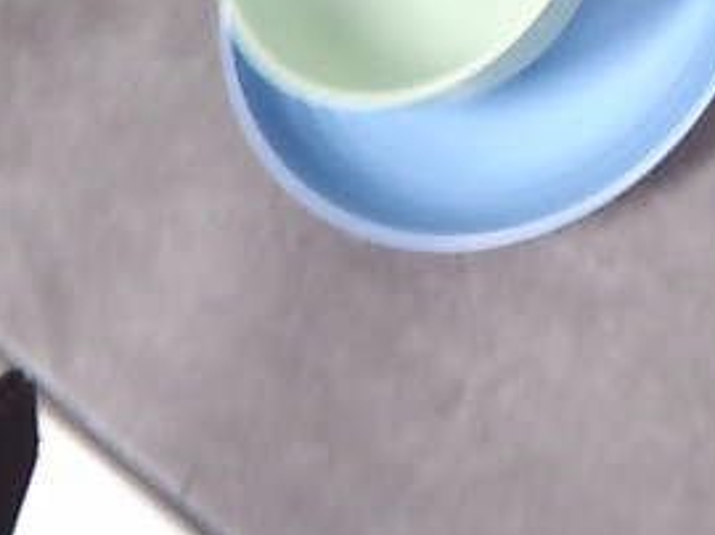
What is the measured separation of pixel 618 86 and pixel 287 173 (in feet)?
0.386

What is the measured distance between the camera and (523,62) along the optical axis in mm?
355

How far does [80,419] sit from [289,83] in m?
0.171

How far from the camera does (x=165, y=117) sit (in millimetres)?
476

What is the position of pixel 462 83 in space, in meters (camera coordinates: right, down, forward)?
(0.030, -0.054, 0.347)

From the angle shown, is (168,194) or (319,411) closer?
(319,411)

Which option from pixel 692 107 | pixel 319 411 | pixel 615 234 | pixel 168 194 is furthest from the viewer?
pixel 168 194

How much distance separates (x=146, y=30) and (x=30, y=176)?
7.7 cm

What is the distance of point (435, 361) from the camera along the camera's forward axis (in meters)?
0.401

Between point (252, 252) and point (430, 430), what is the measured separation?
0.098m

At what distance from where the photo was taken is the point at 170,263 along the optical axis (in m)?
0.464

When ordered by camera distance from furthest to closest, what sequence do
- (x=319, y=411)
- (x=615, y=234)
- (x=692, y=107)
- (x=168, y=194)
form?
1. (x=168, y=194)
2. (x=319, y=411)
3. (x=615, y=234)
4. (x=692, y=107)

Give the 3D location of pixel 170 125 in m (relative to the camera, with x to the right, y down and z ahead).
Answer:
(-0.073, -0.056, 0.475)

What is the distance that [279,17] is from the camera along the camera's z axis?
0.401 metres

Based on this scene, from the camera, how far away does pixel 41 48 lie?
51.5 centimetres

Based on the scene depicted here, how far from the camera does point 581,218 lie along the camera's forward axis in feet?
1.252

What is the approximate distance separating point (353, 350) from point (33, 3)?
224 mm

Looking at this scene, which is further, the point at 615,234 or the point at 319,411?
the point at 319,411

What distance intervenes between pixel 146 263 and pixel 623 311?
0.627 feet

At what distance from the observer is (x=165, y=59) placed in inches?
18.95

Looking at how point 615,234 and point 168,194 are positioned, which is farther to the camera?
point 168,194

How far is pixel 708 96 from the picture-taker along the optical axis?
0.335m

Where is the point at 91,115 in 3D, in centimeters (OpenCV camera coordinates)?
(-10.8, -6.2, 49.5)
